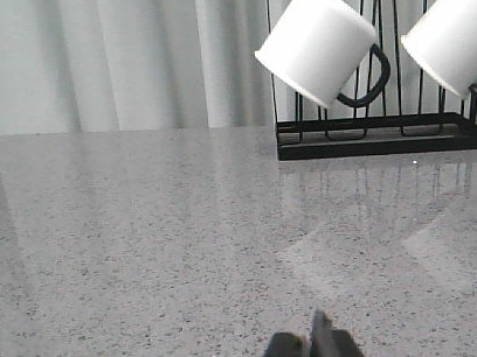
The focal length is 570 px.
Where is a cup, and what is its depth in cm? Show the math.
Location: (320, 37)
Edge pixels: (280, 18), (381, 90)
Size in the image = √((381 − 280)² + (90 − 18)²) = 124 px
True size ≈ 12.4 cm
Distance from the camera = focal length × true size / size in the image = 570 × 12.4 / 124 = 57.0 cm
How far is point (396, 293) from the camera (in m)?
0.324
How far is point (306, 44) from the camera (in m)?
0.524
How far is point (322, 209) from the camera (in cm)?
45.9
